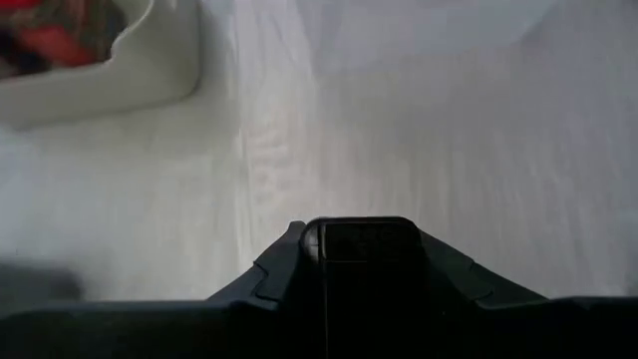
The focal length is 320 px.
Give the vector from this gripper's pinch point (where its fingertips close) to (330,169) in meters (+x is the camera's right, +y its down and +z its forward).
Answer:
(-0.004, -0.030, 0.137)

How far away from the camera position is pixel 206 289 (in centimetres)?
23.2

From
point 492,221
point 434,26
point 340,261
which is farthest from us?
point 434,26

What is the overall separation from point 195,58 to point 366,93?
0.487 feet

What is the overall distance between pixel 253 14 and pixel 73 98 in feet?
0.569

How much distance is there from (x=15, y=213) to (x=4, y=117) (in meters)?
0.081

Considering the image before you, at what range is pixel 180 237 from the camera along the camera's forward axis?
24.9 centimetres

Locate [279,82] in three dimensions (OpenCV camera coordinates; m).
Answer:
(-0.037, -0.087, 0.279)

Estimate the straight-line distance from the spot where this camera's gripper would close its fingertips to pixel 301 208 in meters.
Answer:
0.130

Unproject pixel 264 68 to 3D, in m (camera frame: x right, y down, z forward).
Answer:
(-0.051, -0.102, 0.286)

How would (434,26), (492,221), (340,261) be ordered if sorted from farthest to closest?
(434,26) → (492,221) → (340,261)

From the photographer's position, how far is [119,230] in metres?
0.254

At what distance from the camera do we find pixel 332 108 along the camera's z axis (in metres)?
0.264

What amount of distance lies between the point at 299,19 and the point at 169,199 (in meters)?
0.199

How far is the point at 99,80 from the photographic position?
0.241 meters

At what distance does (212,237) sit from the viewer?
0.247 m

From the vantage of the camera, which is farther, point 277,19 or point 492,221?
point 277,19

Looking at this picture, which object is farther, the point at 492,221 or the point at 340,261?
the point at 492,221

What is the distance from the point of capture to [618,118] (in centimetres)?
23.5

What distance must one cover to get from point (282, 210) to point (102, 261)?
5.75 inches

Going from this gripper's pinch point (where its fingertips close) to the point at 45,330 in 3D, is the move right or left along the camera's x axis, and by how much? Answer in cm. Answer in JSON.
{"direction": "left", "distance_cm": 4.1}

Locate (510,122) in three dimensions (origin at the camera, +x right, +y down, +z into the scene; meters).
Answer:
(0.144, -0.047, 0.244)

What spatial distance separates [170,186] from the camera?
10.43 inches

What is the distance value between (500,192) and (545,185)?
0.031m

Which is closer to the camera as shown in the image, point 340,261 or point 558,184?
point 340,261

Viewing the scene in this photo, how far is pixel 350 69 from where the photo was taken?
0.903 ft

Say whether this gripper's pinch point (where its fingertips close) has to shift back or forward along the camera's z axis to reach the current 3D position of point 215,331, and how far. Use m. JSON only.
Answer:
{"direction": "back", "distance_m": 0.074}
